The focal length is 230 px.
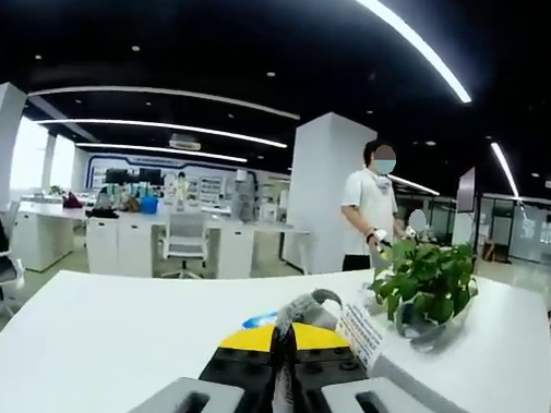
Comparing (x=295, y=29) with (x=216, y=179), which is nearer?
(x=295, y=29)

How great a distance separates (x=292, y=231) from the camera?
9.995 ft

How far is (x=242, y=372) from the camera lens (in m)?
0.063

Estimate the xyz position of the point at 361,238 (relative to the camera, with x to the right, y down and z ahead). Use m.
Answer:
(0.602, 0.219, 1.536)

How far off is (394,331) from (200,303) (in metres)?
0.627

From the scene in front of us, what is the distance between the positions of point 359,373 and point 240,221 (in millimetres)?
3058

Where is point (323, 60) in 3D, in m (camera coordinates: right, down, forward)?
(0.522, -1.713, 2.270)

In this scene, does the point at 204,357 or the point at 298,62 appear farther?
the point at 298,62

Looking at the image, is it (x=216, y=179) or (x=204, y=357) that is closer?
(x=204, y=357)

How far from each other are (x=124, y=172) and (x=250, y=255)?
169.54 inches

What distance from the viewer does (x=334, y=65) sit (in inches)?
91.61

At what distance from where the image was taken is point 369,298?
2.213 ft

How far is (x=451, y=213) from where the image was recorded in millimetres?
4893

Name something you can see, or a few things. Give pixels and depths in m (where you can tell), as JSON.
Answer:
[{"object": "plant", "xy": [428, 281], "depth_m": 0.537}, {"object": "small label", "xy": [362, 336]}]

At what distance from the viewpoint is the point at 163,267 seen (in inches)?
108.30

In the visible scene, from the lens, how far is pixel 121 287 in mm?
660

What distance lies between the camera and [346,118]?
345.4 centimetres

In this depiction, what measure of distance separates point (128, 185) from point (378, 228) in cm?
545.2
